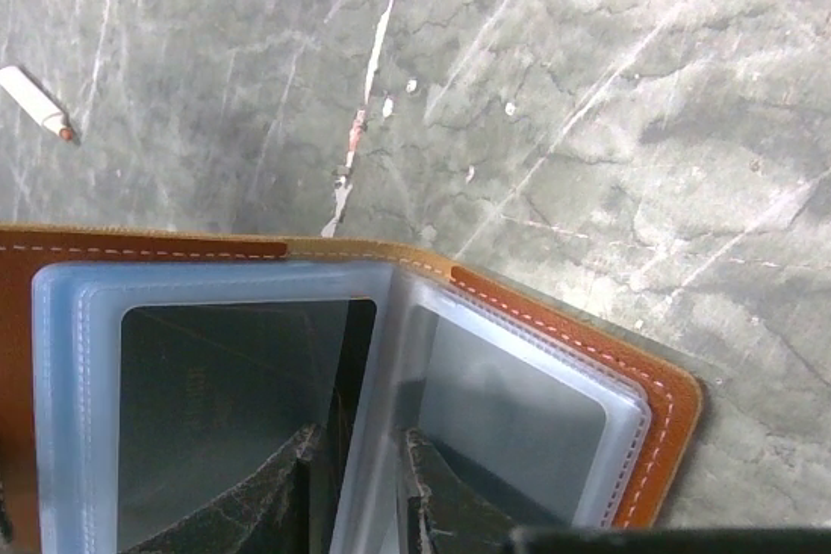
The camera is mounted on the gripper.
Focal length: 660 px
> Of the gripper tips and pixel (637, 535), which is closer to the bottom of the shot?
Pixel (637, 535) is nearer the bottom of the shot than the gripper tips.
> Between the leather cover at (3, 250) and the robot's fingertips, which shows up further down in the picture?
The robot's fingertips are further down in the picture.
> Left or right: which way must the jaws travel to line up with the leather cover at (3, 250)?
I'd say left.
